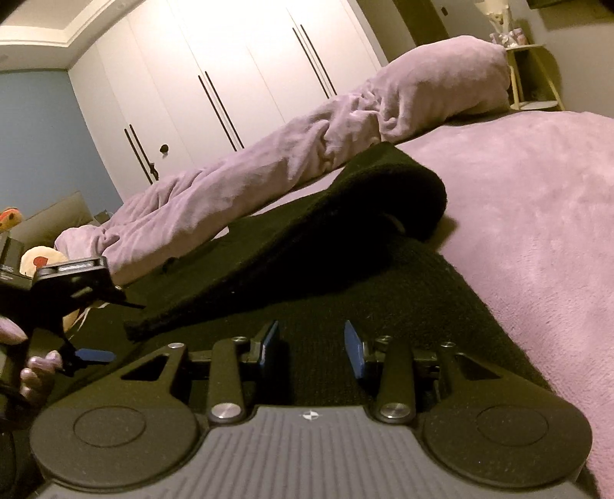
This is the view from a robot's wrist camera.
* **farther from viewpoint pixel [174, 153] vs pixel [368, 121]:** pixel [174, 153]
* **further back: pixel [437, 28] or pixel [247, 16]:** pixel [437, 28]
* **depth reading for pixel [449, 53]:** 0.40 metres
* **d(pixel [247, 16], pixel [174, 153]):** 1.28 metres
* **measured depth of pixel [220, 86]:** 1.85 metres
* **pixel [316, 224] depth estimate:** 0.15 metres
